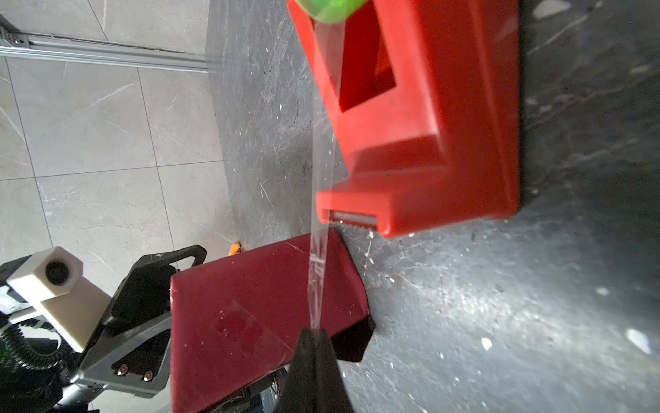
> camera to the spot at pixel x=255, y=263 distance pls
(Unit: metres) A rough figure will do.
0.17 metres
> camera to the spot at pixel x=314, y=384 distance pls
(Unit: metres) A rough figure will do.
0.07 metres
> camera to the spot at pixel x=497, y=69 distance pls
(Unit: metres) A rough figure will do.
0.07 metres
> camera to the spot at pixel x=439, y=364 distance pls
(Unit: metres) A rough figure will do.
0.14 metres
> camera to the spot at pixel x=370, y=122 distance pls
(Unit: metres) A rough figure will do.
0.09 metres
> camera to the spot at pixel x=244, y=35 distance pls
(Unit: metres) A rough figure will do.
0.34 metres
